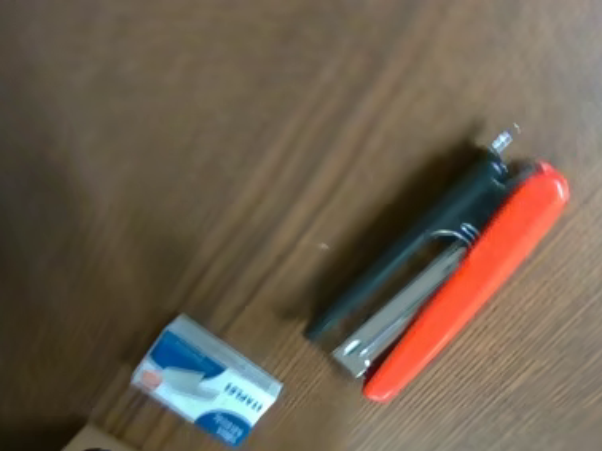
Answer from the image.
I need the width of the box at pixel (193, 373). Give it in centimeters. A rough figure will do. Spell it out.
Three centimetres

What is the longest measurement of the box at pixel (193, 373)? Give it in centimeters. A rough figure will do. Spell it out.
Five centimetres

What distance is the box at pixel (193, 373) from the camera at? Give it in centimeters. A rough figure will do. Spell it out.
Twenty-one centimetres

